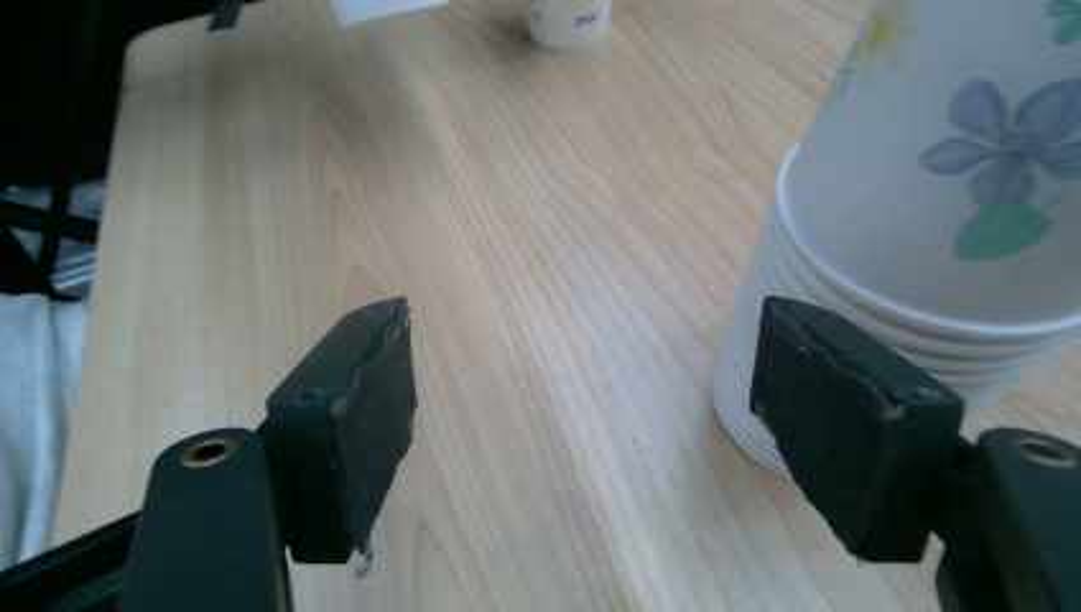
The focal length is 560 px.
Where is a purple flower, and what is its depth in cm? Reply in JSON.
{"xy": [1003, 146], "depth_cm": 8.8}
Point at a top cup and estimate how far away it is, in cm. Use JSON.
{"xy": [936, 184], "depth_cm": 9.6}
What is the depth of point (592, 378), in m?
0.22
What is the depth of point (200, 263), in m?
0.27
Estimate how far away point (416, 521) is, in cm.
19.0
